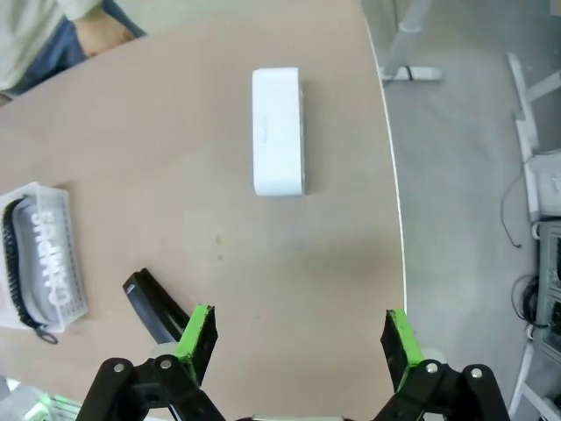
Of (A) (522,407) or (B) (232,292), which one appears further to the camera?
(A) (522,407)

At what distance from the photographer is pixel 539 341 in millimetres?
1004

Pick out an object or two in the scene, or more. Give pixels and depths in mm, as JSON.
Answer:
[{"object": "black stapler", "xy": [153, 307], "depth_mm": 360}, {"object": "worktop", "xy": [333, 246], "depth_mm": 370}, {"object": "small white box", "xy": [278, 132], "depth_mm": 302}]

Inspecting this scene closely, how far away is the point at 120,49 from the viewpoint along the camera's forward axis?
0.401 metres

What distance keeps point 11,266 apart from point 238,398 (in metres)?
0.374

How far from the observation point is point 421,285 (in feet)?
3.934

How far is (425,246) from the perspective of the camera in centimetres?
119.2

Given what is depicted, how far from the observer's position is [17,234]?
0.340 m

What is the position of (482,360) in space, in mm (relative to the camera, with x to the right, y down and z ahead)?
(948, 676, 1171)

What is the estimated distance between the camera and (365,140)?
360 mm

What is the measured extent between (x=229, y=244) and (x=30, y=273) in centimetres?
30.4

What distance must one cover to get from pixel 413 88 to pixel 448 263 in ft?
2.442

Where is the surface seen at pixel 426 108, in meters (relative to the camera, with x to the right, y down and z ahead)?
(0.601, -0.451, 1.165)

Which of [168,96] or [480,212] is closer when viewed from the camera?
[168,96]

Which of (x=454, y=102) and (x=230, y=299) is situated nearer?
(x=230, y=299)

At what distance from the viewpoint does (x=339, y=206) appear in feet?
1.206

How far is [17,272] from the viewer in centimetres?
32.9

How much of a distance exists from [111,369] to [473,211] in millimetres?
1376
